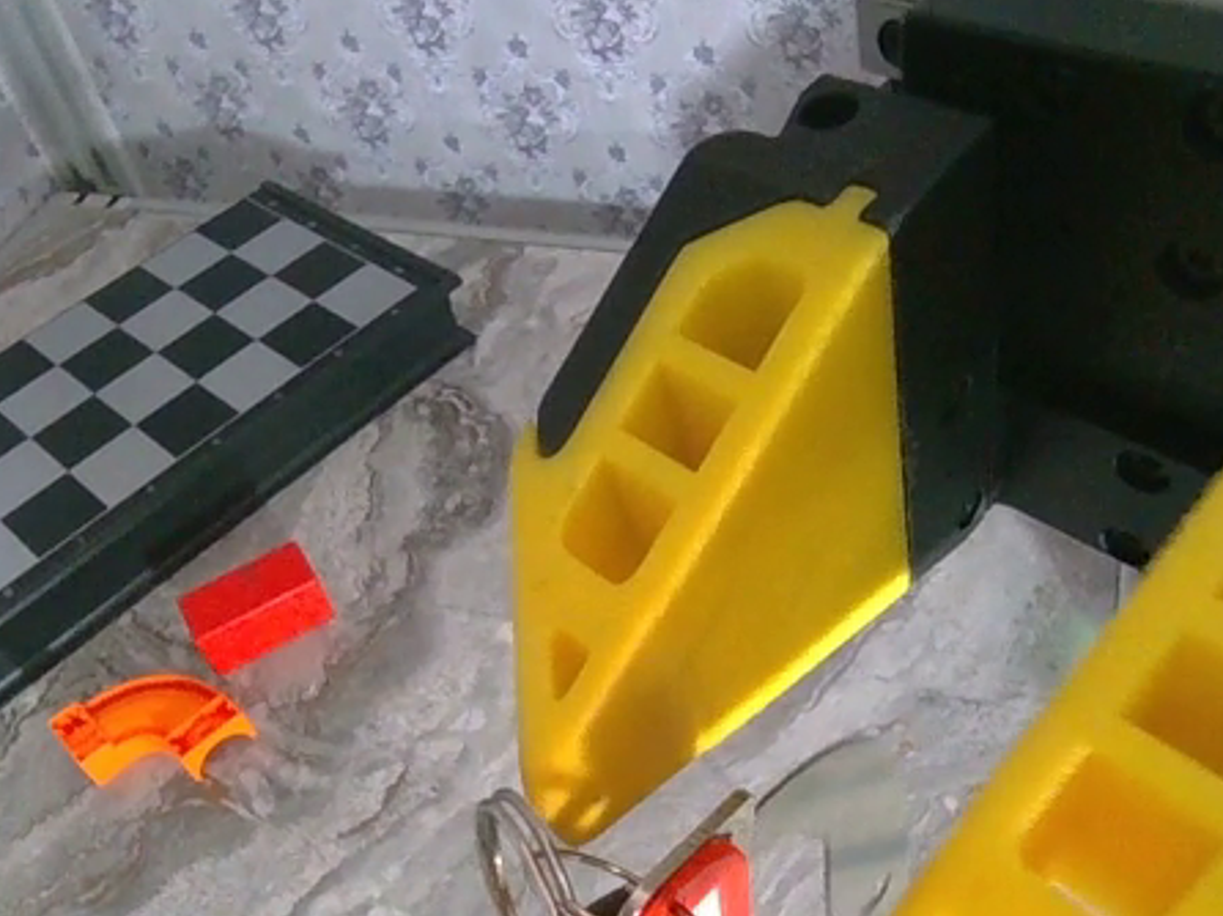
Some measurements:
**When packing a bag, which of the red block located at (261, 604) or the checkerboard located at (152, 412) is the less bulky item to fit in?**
the red block

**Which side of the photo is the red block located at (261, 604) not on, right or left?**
right

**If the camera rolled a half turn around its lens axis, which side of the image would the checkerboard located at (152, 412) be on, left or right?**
right

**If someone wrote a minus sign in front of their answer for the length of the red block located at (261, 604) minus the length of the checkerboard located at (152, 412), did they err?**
no

